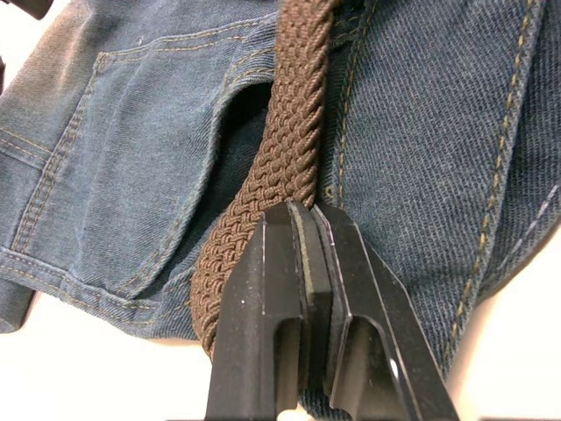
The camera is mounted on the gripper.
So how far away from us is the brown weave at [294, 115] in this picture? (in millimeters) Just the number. 97
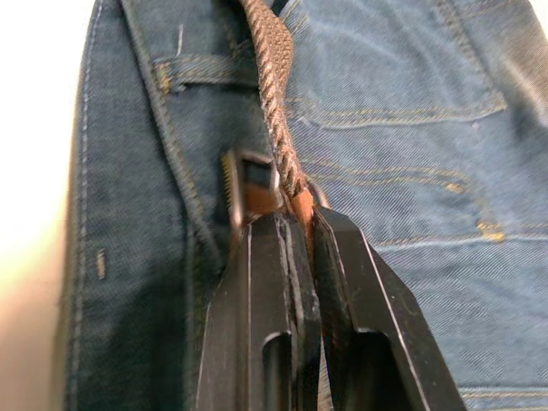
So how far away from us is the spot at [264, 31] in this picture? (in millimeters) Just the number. 126
